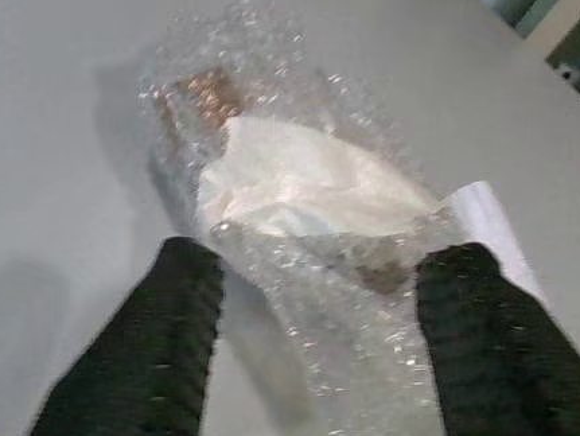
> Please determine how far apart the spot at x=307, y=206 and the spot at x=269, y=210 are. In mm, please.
11 millimetres
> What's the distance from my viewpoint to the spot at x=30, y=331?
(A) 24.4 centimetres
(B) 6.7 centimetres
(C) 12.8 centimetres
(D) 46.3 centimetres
C
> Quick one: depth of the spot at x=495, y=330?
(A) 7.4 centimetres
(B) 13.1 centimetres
A
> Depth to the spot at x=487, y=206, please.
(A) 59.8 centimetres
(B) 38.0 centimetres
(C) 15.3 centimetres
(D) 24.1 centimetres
D
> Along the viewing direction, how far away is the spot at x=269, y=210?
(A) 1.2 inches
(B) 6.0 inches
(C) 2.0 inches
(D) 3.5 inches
B
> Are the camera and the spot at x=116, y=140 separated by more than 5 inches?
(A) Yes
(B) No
A
